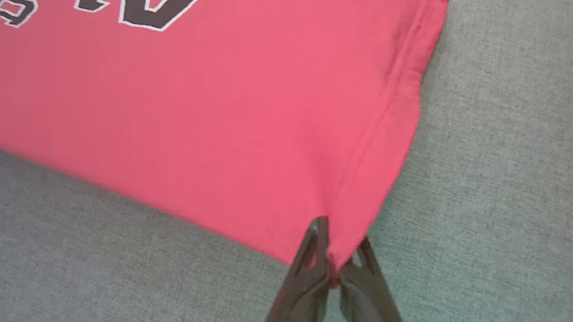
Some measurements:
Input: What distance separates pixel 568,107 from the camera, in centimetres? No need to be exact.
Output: 16 centimetres from the camera.
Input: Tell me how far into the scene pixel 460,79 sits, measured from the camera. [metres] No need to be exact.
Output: Close to 0.18 metres.
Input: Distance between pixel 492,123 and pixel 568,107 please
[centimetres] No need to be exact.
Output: Roughly 4 centimetres in a straight line.
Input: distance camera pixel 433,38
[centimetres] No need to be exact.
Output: Close to 18 centimetres.
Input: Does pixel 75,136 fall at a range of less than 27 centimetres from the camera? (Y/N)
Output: Y
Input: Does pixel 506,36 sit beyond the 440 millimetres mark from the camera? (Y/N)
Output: N
